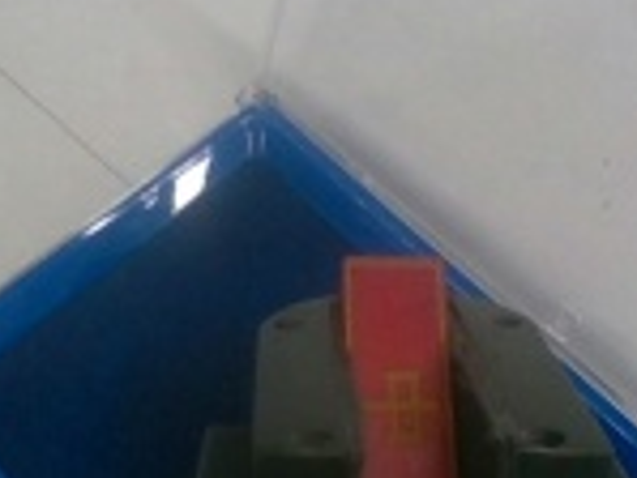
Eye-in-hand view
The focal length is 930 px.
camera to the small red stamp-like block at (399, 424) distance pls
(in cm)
9.2
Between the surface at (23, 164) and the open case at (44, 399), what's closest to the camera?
open case at (44, 399)
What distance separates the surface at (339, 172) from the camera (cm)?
16.1
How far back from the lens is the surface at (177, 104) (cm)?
19.2
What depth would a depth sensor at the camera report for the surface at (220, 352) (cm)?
14.6
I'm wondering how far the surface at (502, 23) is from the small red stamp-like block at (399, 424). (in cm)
12.9
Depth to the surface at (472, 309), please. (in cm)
10.5
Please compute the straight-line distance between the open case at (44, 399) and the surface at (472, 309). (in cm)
7.3
